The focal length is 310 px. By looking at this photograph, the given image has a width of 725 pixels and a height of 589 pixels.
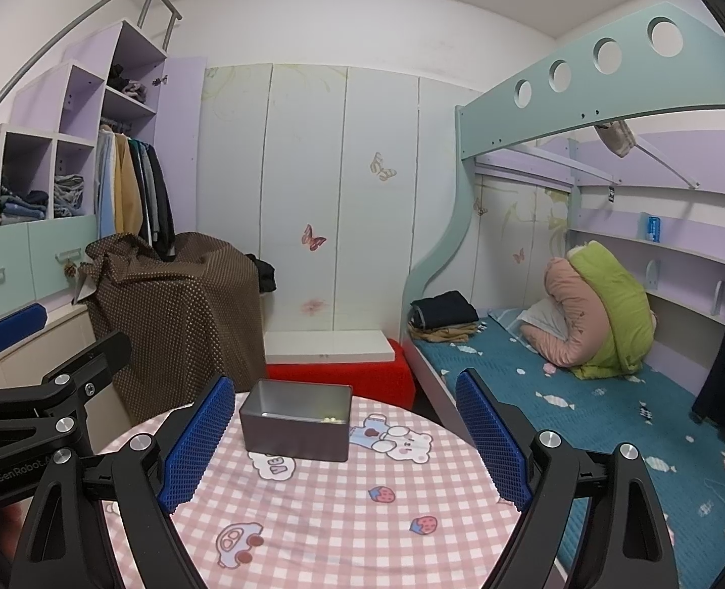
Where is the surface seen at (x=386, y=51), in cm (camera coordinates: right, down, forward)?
(16.3, -138.1, 138.4)

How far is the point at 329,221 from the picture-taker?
1.580 m

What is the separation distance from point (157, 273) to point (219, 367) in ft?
1.139

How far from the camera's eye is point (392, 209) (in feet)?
5.287

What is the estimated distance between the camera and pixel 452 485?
1.089 ft

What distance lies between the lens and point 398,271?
169.9cm

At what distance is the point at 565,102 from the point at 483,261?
112.7 cm

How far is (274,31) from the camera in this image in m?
1.251

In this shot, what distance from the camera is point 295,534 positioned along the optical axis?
0.256m

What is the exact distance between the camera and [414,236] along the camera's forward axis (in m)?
1.663

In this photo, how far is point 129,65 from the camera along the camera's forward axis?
99.4cm

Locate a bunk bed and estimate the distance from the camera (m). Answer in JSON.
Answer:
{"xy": [575, 392], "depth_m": 1.004}

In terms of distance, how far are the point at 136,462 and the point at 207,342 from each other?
0.876 meters

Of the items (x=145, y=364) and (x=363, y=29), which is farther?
(x=363, y=29)

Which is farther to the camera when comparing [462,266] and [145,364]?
[462,266]

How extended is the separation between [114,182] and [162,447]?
129.2 cm

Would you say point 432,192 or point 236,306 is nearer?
point 236,306

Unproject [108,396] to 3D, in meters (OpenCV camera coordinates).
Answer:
(-0.914, 0.377, 0.814)
